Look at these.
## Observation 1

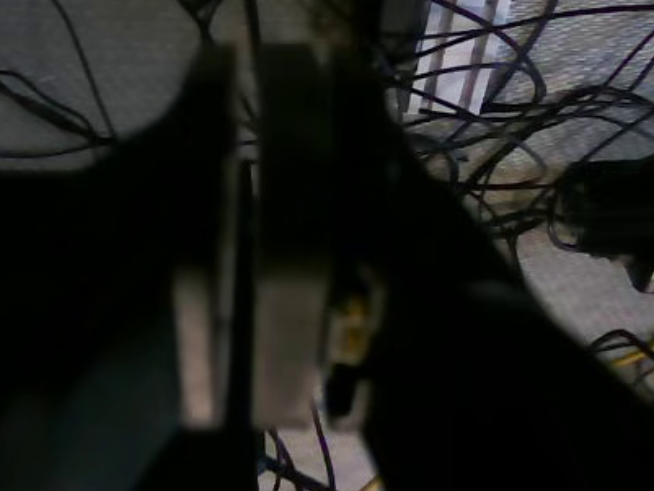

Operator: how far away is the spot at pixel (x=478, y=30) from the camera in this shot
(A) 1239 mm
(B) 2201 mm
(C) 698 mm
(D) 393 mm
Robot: (C)
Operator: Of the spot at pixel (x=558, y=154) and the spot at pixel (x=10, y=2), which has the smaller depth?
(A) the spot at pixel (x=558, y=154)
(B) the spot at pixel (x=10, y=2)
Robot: (B)
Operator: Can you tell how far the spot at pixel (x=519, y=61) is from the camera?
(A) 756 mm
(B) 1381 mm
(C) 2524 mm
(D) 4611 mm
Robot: (A)
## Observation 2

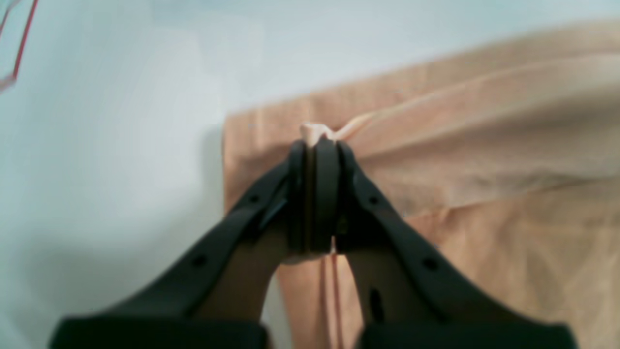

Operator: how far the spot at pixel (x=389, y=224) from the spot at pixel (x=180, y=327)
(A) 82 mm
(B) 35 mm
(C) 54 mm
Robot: (C)
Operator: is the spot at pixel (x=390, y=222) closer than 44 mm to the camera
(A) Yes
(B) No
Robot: (B)
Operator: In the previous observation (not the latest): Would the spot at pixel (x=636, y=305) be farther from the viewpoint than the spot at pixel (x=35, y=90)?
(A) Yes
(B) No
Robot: (A)
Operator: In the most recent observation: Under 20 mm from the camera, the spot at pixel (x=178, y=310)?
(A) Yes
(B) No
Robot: (B)
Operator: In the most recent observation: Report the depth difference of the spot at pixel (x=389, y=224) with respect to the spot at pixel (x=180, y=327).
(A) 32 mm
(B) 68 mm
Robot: (A)
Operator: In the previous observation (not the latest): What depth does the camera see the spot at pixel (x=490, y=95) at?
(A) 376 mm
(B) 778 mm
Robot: (B)
